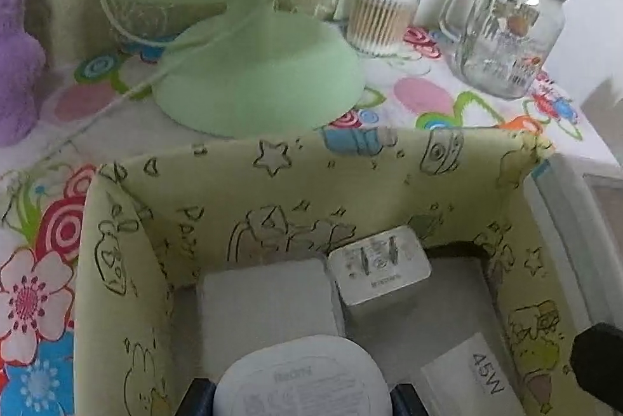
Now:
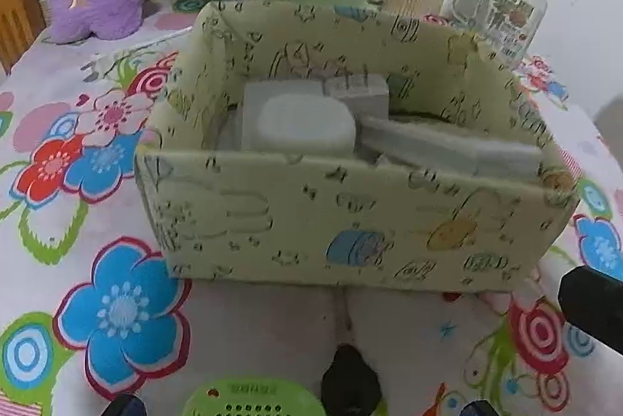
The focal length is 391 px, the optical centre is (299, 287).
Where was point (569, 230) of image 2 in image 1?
hidden
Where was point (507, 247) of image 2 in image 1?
out of view
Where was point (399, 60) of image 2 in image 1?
[429, 198]
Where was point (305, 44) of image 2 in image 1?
[279, 207]
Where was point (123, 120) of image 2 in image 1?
[40, 313]
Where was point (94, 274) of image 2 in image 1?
out of view
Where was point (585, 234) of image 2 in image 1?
out of view
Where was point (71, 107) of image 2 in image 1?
out of view
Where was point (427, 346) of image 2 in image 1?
out of view
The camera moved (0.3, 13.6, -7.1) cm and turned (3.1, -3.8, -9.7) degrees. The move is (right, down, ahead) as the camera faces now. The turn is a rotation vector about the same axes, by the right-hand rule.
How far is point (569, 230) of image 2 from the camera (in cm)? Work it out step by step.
Match in image 1: hidden, so can't triangulate
Estimated depth ≈ 26.6 cm
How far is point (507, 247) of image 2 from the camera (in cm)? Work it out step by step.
Match in image 1: out of view, so can't triangulate
Estimated depth ≈ 17.2 cm
